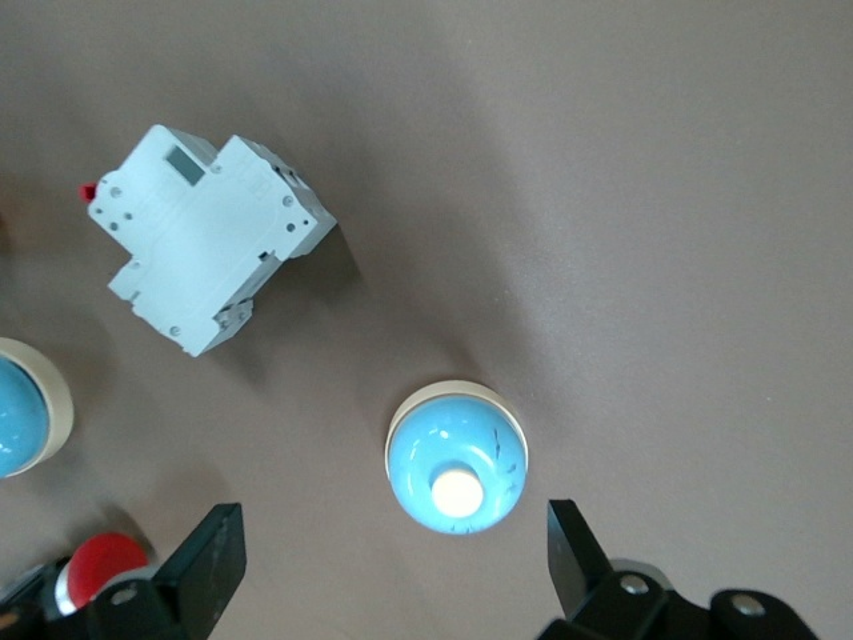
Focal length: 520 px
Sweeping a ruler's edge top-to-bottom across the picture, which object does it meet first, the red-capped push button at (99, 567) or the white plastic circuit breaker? The white plastic circuit breaker.
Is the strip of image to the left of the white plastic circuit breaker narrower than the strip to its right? Yes.
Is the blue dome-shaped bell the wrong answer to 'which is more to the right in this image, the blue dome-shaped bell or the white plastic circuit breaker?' No.
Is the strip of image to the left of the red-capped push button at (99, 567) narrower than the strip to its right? Yes.
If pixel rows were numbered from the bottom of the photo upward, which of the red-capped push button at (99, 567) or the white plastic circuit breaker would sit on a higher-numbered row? The white plastic circuit breaker.
